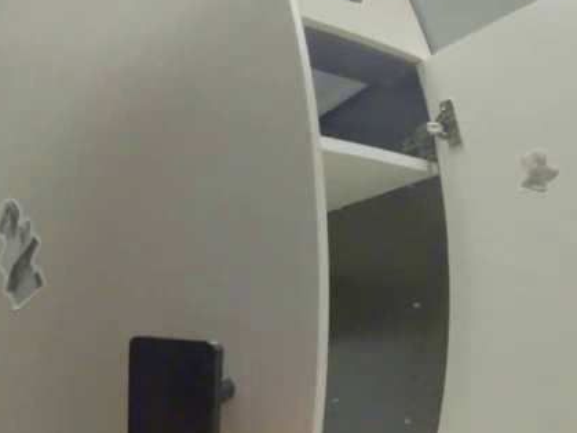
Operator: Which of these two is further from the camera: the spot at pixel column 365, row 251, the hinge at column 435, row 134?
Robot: The spot at pixel column 365, row 251 is farther.
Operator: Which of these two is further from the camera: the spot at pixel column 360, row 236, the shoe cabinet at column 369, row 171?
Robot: The spot at pixel column 360, row 236 is farther.
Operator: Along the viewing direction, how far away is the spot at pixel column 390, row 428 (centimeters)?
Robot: Its depth is about 46.6 centimeters.
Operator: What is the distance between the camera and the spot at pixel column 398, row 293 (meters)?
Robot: Close to 0.504 meters.
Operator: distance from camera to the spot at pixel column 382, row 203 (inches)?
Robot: Roughly 21.5 inches.
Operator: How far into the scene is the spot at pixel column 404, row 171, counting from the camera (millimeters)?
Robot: That's 461 millimeters.
